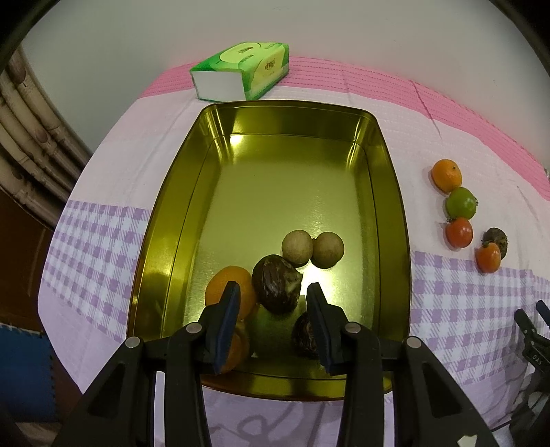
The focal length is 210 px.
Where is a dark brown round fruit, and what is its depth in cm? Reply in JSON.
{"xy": [275, 281], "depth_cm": 12.8}
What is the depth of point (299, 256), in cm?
15.0
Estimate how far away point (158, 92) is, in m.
0.31
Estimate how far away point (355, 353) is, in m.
0.06
